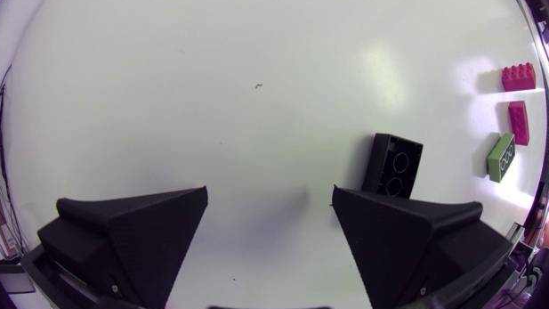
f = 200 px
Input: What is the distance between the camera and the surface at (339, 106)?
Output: 12.8 centimeters
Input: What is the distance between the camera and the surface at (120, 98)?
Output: 12.7 centimeters
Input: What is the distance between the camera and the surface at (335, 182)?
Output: 13.5 centimeters
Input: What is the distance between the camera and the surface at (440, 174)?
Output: 13.4 centimeters
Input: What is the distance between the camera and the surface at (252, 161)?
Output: 13.3 centimeters
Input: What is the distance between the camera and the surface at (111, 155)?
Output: 13.4 centimeters
